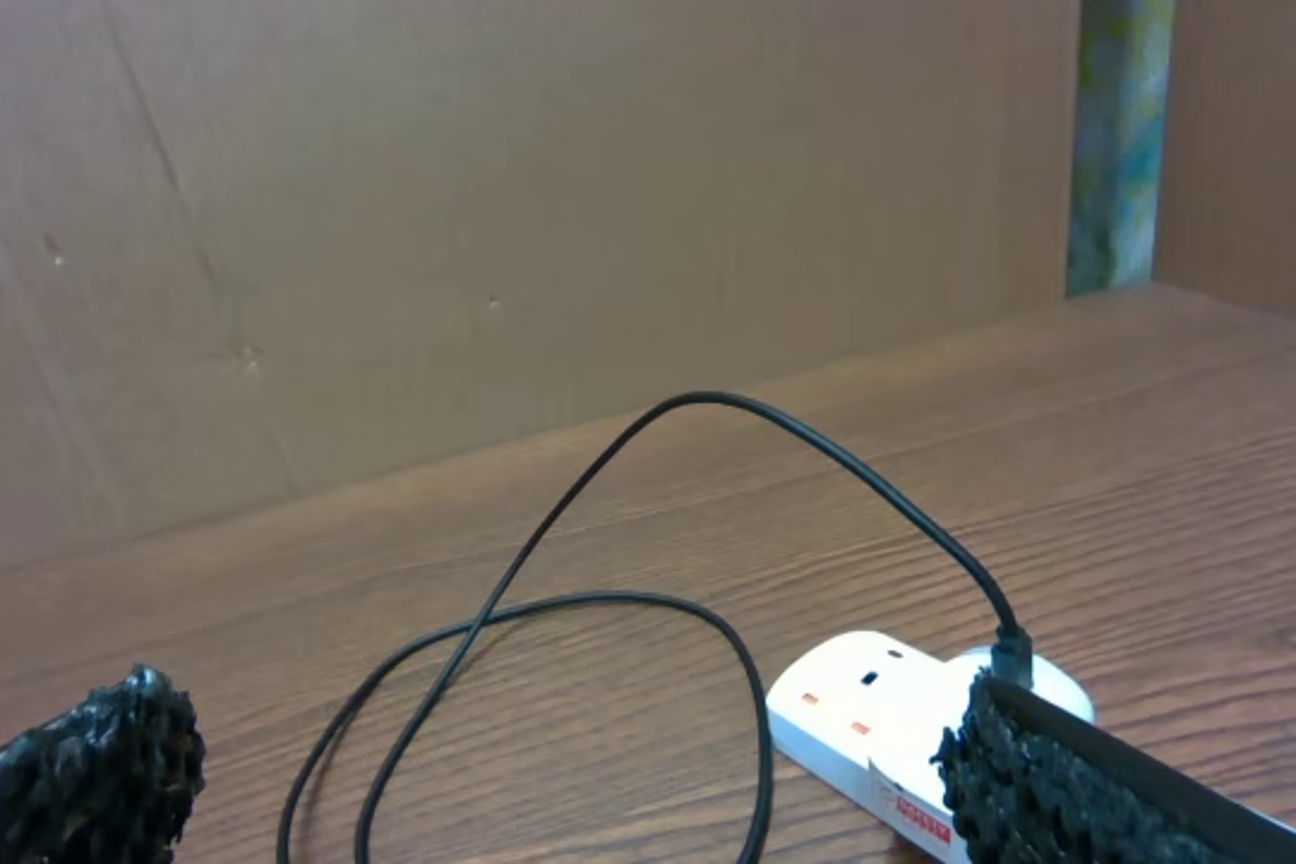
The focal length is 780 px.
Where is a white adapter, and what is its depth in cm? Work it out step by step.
Location: (867, 699)
Edges: (864, 808), (883, 634)
Apparent size = sqrt((883 - 864)**2 + (808 - 634)**2) = 175 px
Real size ~ 6.9 cm
Depth = focal length * real size / apparent size = 780 * 6.9 / 175 = 30.8 cm
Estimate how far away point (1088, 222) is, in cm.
63.2
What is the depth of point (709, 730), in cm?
32.8
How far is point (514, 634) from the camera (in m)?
0.413
